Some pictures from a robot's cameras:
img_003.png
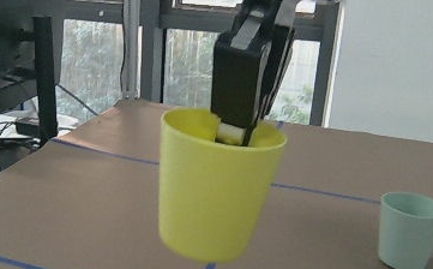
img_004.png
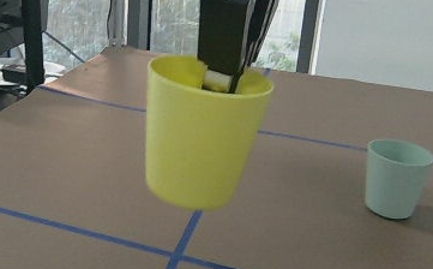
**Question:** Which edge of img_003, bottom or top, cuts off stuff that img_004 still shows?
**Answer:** Bottom

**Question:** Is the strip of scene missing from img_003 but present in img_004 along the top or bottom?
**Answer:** Bottom

